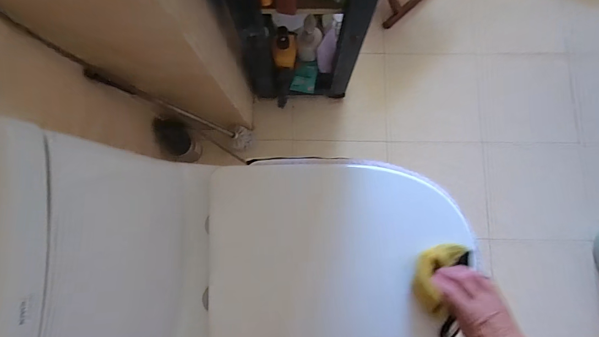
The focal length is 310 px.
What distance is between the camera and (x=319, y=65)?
880 millimetres

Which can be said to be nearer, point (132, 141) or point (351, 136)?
point (132, 141)

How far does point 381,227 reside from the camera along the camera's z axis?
1.802 ft

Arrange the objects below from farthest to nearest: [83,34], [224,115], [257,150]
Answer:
[257,150], [224,115], [83,34]

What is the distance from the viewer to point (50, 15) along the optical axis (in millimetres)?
492

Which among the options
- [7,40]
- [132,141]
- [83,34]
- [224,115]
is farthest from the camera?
[224,115]

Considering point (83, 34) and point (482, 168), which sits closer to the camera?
point (83, 34)

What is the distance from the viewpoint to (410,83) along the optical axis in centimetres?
101.0

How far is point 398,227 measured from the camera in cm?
54.4

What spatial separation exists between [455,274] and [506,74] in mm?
788

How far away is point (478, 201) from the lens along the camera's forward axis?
0.950 m

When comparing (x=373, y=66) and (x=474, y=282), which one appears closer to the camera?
(x=474, y=282)

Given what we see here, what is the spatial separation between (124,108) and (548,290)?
4.025 feet

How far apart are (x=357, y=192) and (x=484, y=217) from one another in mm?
606

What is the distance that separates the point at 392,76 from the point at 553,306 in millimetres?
817

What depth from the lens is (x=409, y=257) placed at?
0.536 meters

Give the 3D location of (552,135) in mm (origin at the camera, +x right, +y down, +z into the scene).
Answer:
(760, -98, 940)

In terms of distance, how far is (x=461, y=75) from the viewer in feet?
3.250

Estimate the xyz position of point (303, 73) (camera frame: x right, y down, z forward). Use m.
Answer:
(0.010, -0.275, 0.908)

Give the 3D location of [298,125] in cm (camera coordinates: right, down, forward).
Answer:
(-0.3, -13.8, 99.6)

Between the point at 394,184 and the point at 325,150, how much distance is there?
47.8 centimetres

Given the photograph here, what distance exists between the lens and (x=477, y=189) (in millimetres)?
949

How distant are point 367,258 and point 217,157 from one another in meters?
0.582
